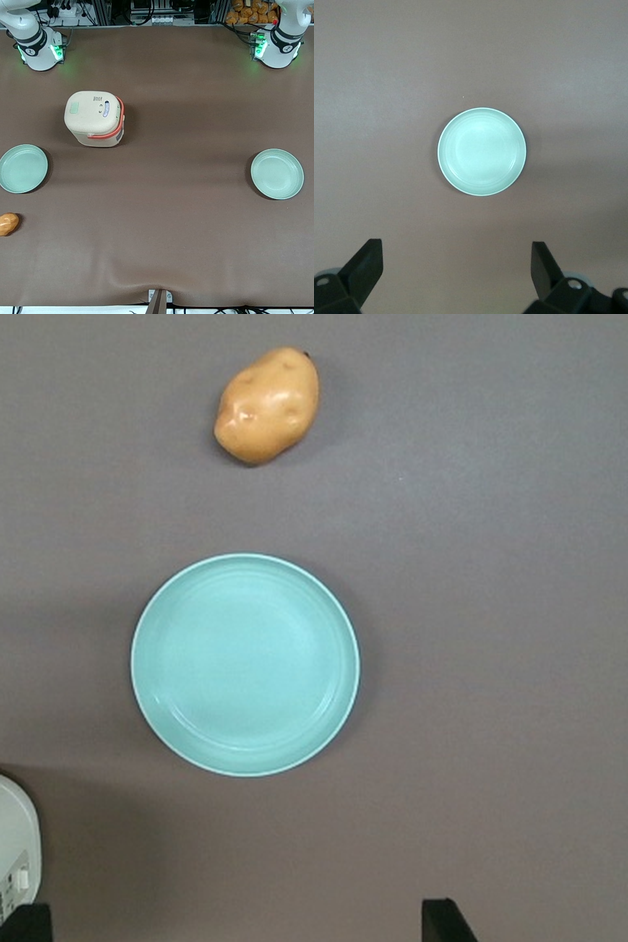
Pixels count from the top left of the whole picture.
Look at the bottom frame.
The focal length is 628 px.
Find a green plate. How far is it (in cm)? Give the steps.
Location: (245, 663)
Endpoints: (164, 584), (324, 744)
Apparent span = √((324 - 164)² + (744 - 584)²) = 226 px
True span ≈ 20.3 cm
Distance = focal length · true span / apparent span = 628 · 20.3 / 226 = 56.4 cm
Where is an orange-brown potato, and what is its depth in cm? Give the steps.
Location: (268, 407)
Endpoints: (218, 442), (317, 372)
Apparent span = √((317 - 218)² + (442 - 372)²) = 121 px
True span ≈ 9.4 cm
Distance = focal length · true span / apparent span = 628 · 9.4 / 121 = 48.8 cm
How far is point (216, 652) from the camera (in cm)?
56.2
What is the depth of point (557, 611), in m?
0.561
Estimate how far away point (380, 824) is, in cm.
60.9
